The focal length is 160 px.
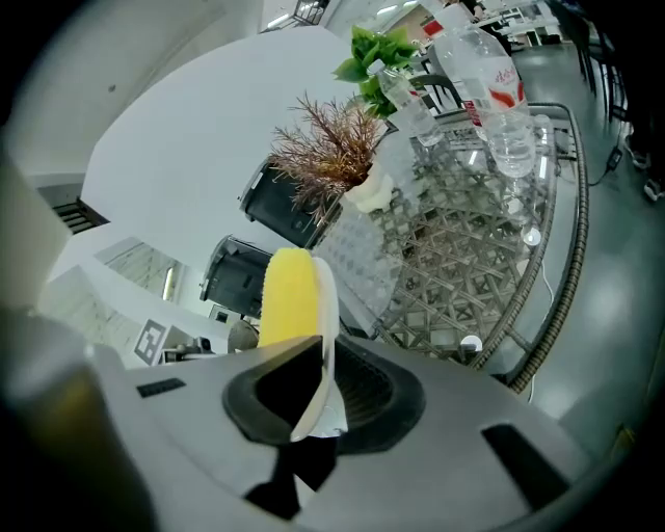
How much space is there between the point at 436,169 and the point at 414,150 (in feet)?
0.48

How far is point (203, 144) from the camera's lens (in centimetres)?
107.2

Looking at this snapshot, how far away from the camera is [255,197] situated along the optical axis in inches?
42.96

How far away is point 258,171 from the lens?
3.400ft

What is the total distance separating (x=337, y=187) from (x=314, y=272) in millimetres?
257

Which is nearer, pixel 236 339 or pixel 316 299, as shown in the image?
pixel 316 299

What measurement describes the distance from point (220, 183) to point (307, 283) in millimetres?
1847

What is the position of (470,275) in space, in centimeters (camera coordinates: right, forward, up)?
(18.1, 16.6, -1.8)

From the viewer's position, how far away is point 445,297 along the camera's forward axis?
182 mm

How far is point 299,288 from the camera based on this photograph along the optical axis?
0.12 meters

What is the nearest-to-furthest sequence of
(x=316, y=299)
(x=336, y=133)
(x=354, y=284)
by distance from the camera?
(x=316, y=299)
(x=336, y=133)
(x=354, y=284)

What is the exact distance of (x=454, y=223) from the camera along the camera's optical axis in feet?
0.69

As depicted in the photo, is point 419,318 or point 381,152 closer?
point 419,318

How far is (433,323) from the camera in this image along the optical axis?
17.9 cm

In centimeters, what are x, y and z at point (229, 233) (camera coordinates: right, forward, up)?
(-117.8, 160.1, 33.4)

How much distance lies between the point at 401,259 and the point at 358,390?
0.764 feet

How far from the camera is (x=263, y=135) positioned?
1.22m

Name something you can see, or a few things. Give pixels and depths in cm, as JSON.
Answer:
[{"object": "corn", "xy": [289, 296], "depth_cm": 12.4}]
